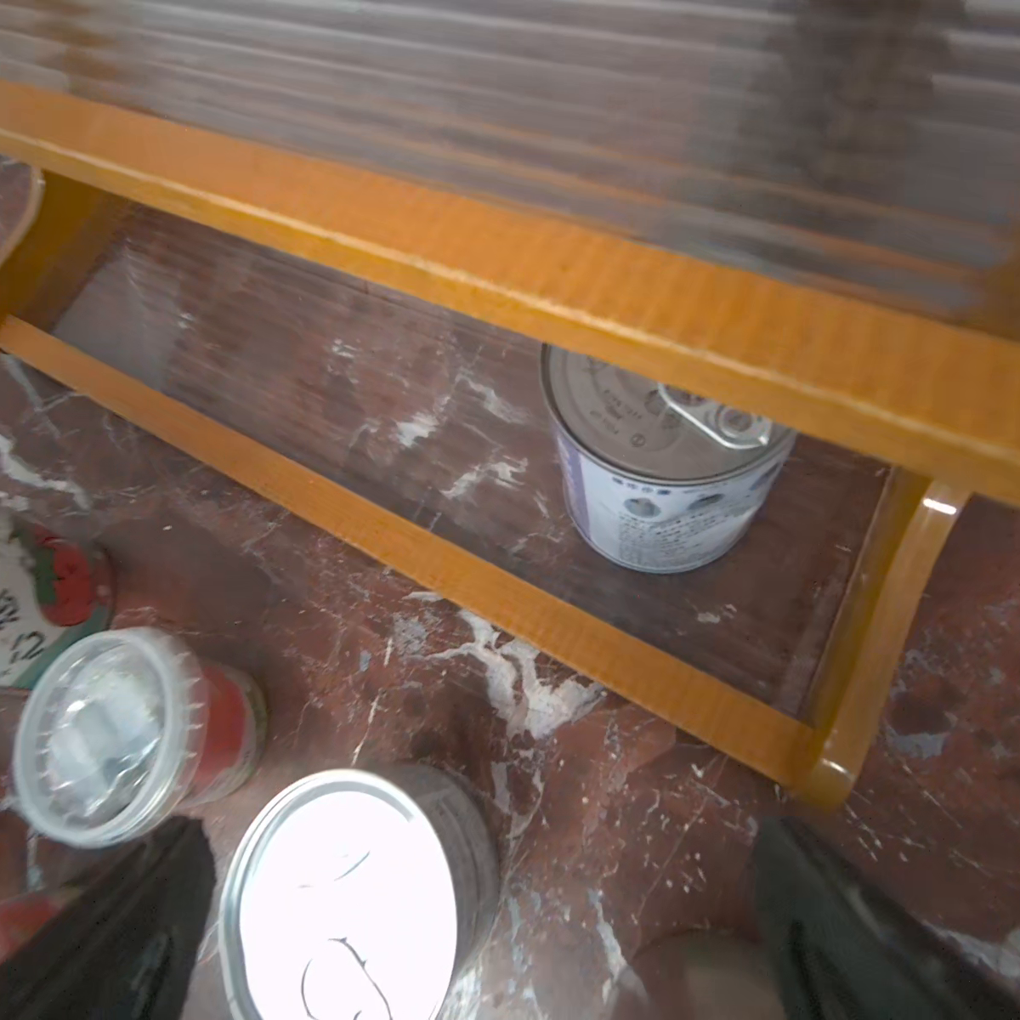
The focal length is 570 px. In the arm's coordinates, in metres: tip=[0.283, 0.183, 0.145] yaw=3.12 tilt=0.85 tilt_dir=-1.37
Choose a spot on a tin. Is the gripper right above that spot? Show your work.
Tin: at (670, 461)
Going straight down, the gripper lands at: (567, 790)
Error right in the picture ≈ 0.040 m
Error up in the picture ≈ 0.078 m
Picture right, in the arm's axes = (cos(yaw), sin(yaw)) = (cos(3.12), sin(3.12)) = (-1.000, 0.022)
Picture up, in the arm's axes = (-sin(yaw), cos(yaw)) = (-0.022, -1.000)
Move = error right * picture right + error up * picture up = 0.040 * (-1.000, 0.022) + 0.078 * (-0.022, -1.000) = (-0.042, -0.077) m
New position = tip + move = (0.283, 0.183) + (-0.042, -0.077) = (0.241, 0.106) m
Distance to move = sqrt((-0.042)^2 + (-0.077)^2) = 0.088 m
Lined up (within 0.02 m)? 0.088 >= 0.02, so no
